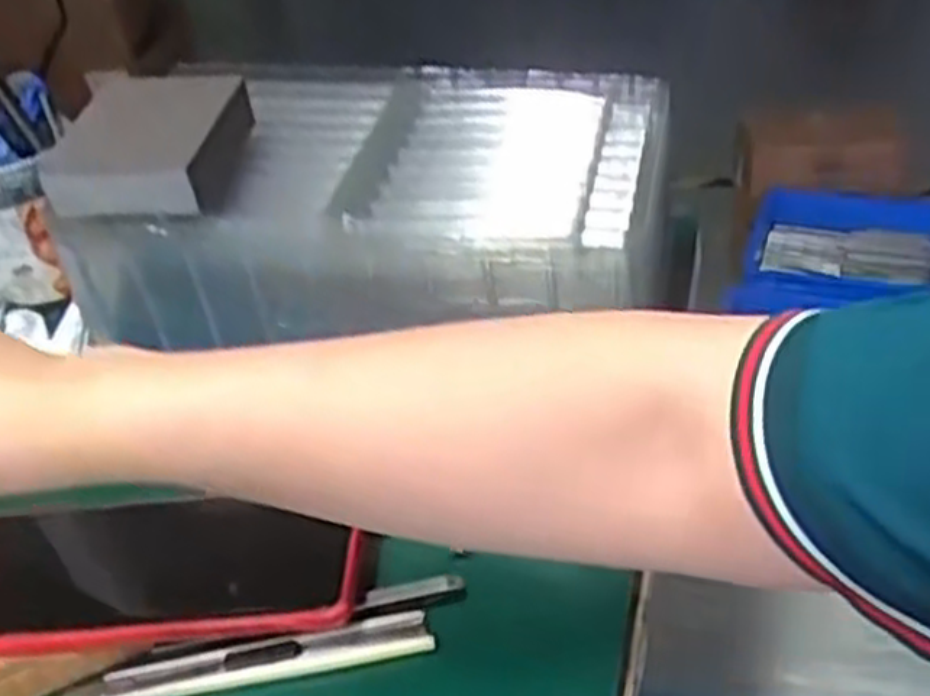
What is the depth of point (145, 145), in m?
0.498
